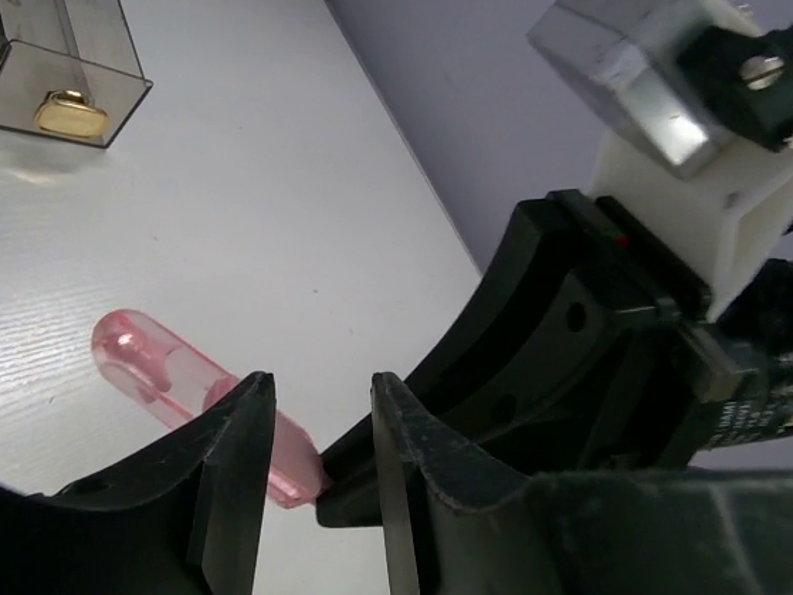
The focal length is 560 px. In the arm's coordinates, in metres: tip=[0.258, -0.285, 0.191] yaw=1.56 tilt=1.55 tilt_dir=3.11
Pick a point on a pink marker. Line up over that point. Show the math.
Pink marker: at (142, 358)
Spot straight below the gripper: (73, 532)
Error right in the image ≈ -0.040 m (measured in the arm's xy plane; from this camera angle, the point appears right of the landing spot)
Error up in the image ≈ 0.003 m
Image right, in the arm's axes = (cos(yaw), sin(yaw)) = (cos(1.56), sin(1.56)) = (0.011, 1.000)
Image up, in the arm's axes = (-sin(yaw), cos(yaw)) = (-1.000, 0.011)
Move = error right × image right + error up × image up = -0.040 × (0.011, 1.000) + 0.003 × (-1.000, 0.011) = (-0.003, -0.040) m
Goal = tip + move = (0.258, -0.285) + (-0.003, -0.040) = (0.255, -0.325) m
Distance to move = √((-0.003)² + (-0.040)²) = 0.040 m
Already lined up (within 0.02 m)? 0.040 ≥ 0.02, so no
